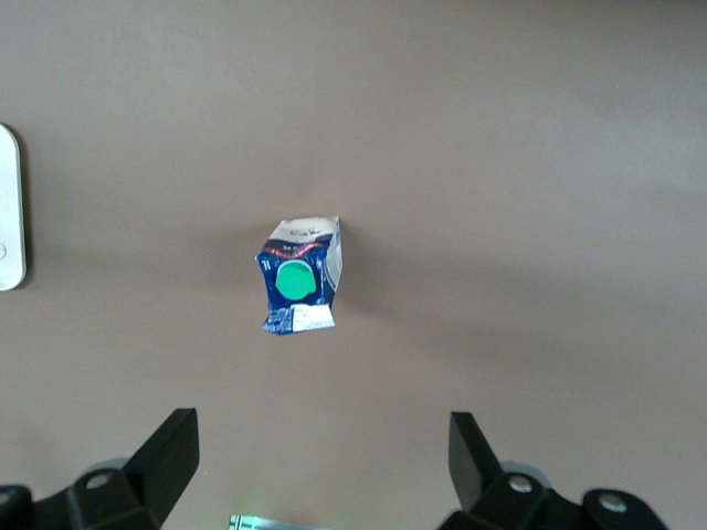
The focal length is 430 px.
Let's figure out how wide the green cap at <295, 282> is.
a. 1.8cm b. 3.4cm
b
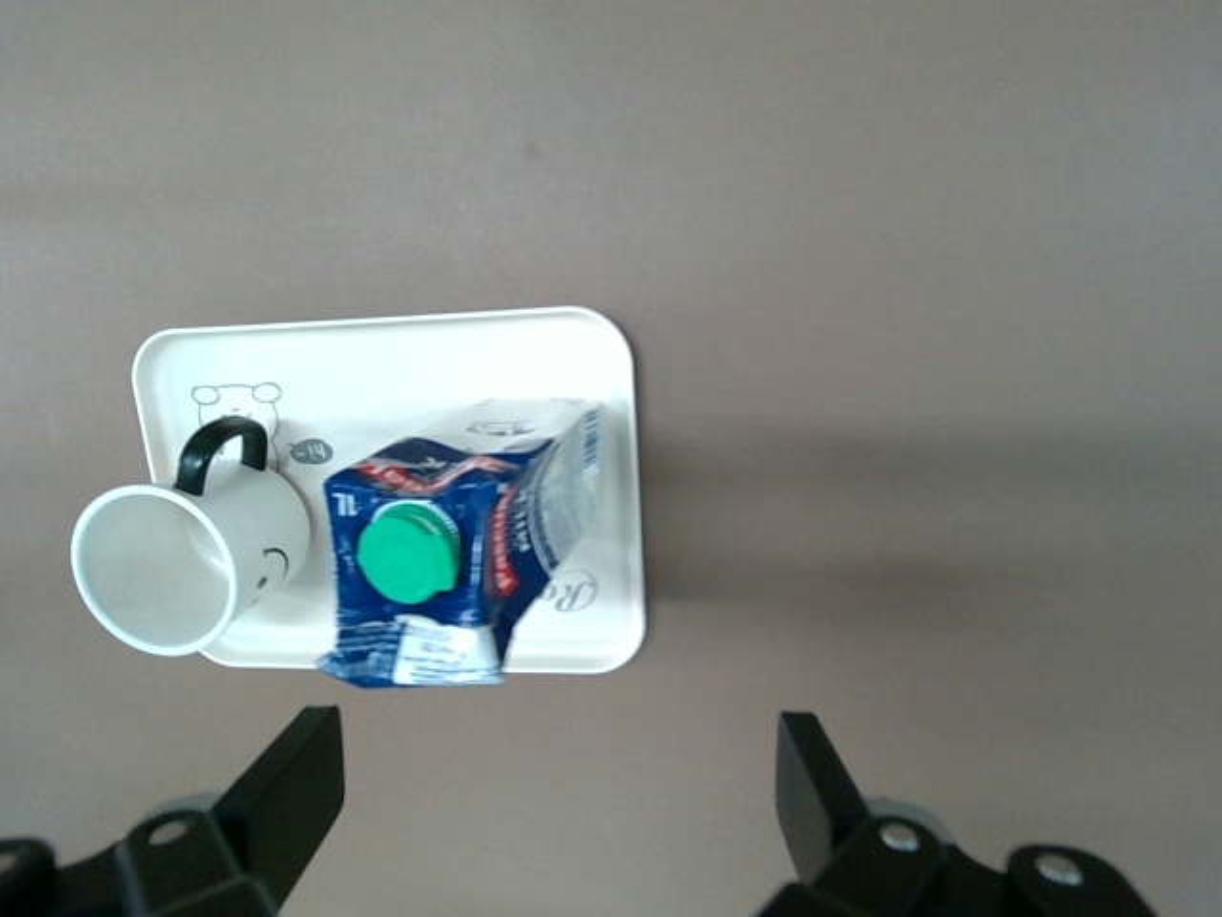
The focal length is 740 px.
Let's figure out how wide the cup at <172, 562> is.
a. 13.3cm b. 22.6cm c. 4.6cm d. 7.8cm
d
